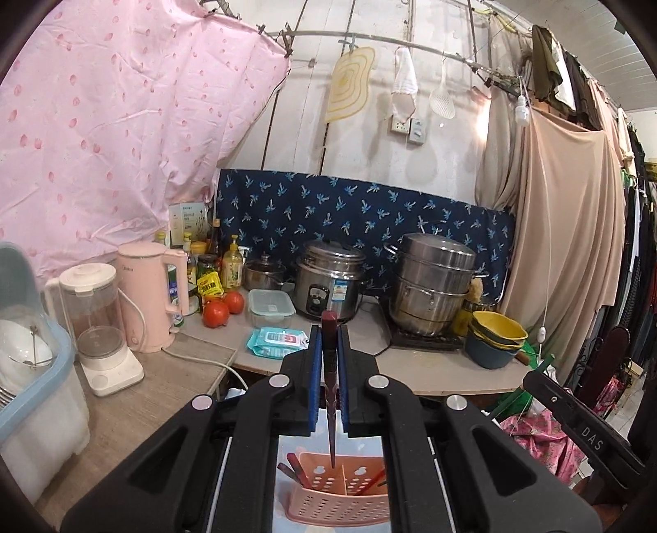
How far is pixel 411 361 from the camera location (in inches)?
28.59

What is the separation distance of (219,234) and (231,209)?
0.587 ft

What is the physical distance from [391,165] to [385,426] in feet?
3.968

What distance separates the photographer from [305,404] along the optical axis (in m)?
0.072

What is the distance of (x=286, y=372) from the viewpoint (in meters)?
0.088

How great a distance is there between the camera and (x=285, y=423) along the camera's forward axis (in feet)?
0.213

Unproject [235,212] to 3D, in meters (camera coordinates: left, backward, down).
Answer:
(0.441, -1.107, -0.252)

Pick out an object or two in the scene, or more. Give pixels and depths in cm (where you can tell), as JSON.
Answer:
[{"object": "pink perforated utensil basket", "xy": [341, 501]}, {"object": "steel steamer pot", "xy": [430, 283], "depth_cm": 74.3}, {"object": "dark red chopstick", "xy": [329, 393]}, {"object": "blue dish rack", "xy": [42, 389]}, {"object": "counter", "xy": [430, 363], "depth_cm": 72.3}, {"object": "pink kettle", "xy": [149, 295], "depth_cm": 45.2}]

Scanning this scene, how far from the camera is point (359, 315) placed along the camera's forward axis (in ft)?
3.314

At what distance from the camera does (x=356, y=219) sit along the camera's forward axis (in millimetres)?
1069

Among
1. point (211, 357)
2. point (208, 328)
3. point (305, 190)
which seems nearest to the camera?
point (211, 357)

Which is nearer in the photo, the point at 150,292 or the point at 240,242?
the point at 150,292

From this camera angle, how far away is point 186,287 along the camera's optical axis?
506 millimetres

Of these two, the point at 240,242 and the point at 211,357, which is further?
the point at 240,242

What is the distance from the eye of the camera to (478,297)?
883 millimetres

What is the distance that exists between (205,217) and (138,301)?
69.6cm

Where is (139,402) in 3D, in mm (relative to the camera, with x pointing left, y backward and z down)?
(361, -325, 260)

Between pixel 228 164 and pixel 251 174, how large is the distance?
0.168m
